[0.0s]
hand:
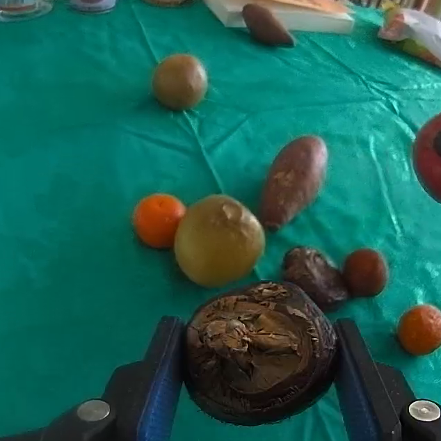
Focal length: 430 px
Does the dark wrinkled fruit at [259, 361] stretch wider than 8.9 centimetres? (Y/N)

N

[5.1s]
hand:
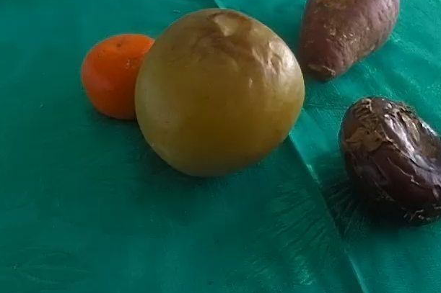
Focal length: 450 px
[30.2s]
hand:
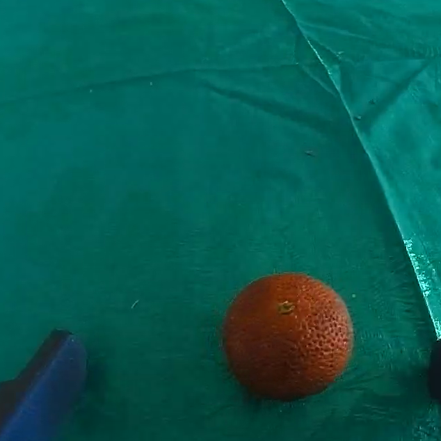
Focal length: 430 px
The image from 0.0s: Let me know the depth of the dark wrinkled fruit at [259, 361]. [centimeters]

Depth: 10.4 centimetres.

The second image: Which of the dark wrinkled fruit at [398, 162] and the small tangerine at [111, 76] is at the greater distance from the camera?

The small tangerine, it's more distant.

